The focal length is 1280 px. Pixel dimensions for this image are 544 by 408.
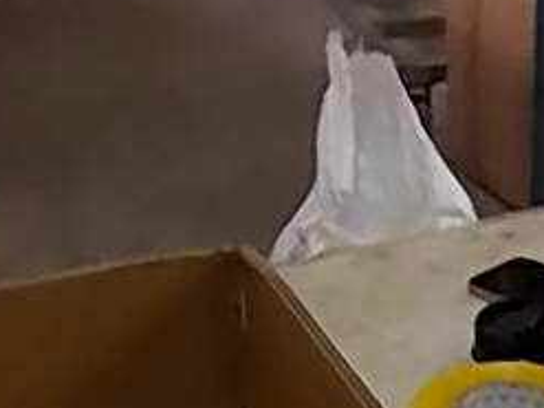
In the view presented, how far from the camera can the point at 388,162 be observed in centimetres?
150.4

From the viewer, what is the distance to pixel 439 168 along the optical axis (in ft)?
4.522

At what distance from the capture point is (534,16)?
103.62 inches

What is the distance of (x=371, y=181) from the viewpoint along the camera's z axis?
4.875ft

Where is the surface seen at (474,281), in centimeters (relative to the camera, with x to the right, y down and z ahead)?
(18.4, 7.0, 115.2)

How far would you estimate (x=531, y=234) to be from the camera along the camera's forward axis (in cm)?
124.5

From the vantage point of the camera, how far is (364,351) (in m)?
1.058

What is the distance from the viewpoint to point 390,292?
3.896 ft

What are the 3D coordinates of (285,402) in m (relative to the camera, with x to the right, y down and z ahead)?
(0.008, 0.116, 0.748)

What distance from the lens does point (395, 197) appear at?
1504 millimetres

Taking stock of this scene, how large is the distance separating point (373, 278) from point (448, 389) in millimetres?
294

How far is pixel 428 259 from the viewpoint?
47.97 inches

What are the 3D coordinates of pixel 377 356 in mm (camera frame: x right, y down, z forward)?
(87, 126, 1058)
